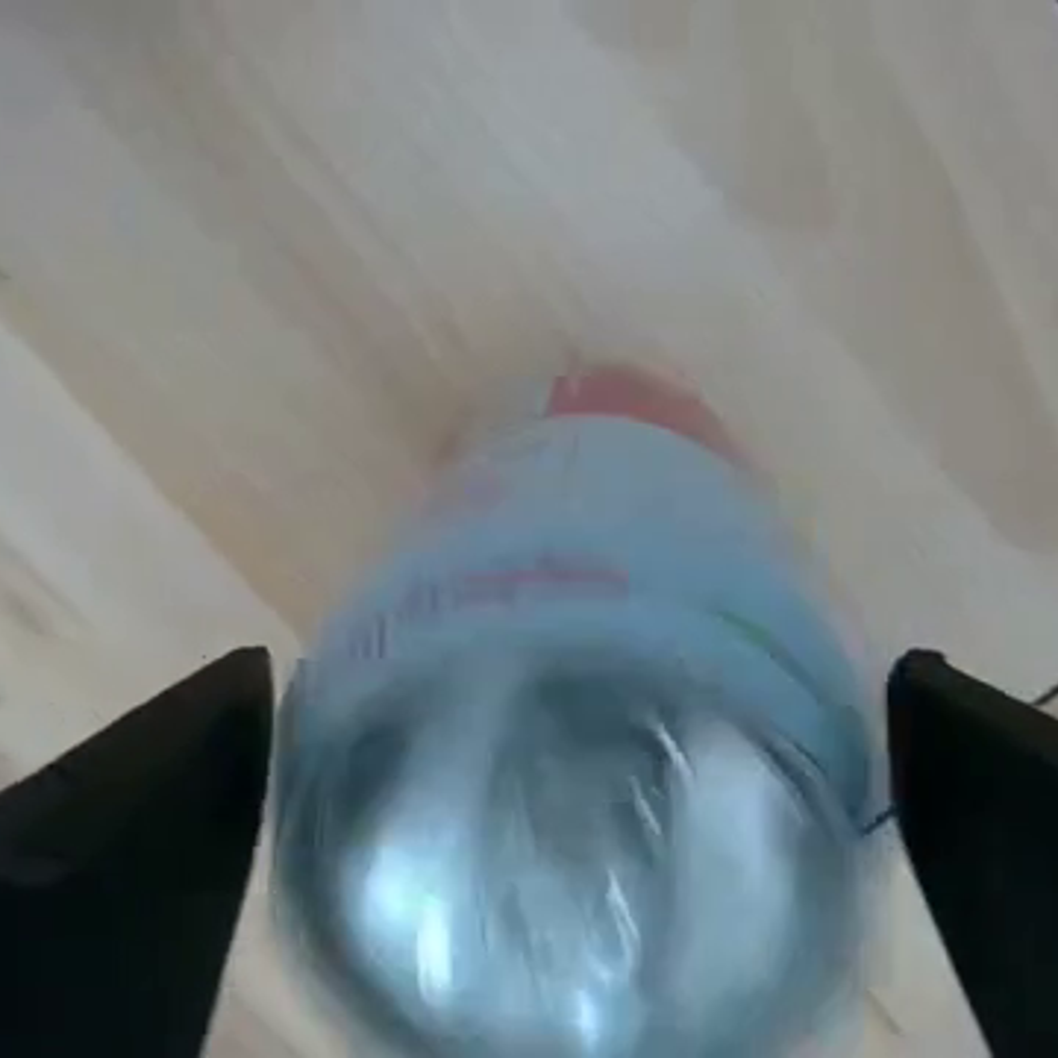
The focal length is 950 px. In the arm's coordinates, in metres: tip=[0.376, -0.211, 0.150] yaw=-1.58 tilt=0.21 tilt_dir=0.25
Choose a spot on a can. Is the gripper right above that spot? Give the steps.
Can: at (574, 747)
Going straight down, the gripper lands at: (590, 693)
Offset right in the picture ≈ -0.002 m
Offset up in the picture ≈ -0.001 m
Picture right, in the arm's axes = (cos(yaw), sin(yaw)) = (cos(-1.58), sin(-1.58)) = (-0.009, -1.000)
Picture up, in the arm's axes = (-sin(yaw), cos(yaw)) = (1.000, -0.009)
Move = offset right · picture right + offset up · picture up = -0.002 · (-0.009, -1.000) + (-0.001) · (1.000, -0.009) = (-0.001, 0.002) m
New position = tip + move = (0.376, -0.211) + (-0.001, 0.002) = (0.375, -0.209) m
Length of the move = √((-0.001)² + 0.002²) = 0.002 m
Lined up (within 0.02 m)? 0.002 < 0.02, so yes
